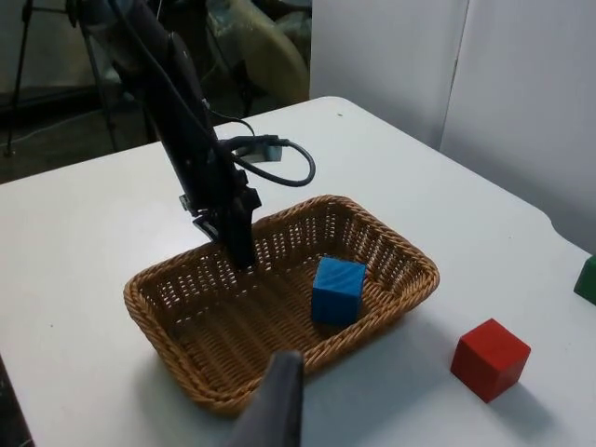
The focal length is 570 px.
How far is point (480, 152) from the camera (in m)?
0.945
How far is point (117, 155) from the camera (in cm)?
91.0
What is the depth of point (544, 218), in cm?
81.4
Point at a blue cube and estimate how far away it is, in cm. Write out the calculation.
Pixel: (338, 284)
Edge pixels: (332, 324), (341, 261)
Apparent size = sqrt((341 - 332)^2 + (324 - 261)^2) = 64 px
Real size: about 6.9 cm
Depth = focal length * real size / apparent size = 570 * 6.9 / 64 = 61.5 cm
